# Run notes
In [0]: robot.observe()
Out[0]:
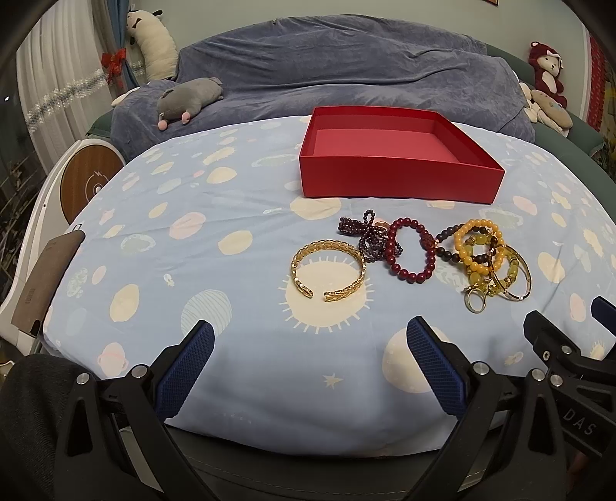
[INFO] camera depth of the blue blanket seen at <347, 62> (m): 0.976
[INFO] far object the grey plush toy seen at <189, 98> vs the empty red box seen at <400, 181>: grey plush toy
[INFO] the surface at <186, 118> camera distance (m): 0.851
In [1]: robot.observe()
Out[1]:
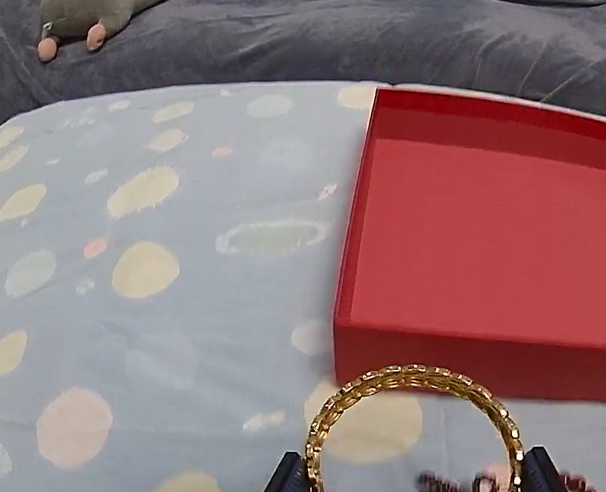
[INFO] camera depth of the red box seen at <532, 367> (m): 0.175
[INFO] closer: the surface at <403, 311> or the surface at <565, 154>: surface at <403, 311>
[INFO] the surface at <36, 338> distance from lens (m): 0.253
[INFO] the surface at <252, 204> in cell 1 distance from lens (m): 0.324
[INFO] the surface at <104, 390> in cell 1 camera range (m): 0.222
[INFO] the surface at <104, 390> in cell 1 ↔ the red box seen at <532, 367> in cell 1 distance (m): 0.210
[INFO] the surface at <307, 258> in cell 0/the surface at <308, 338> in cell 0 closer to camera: surface at <308, 338> in cell 0
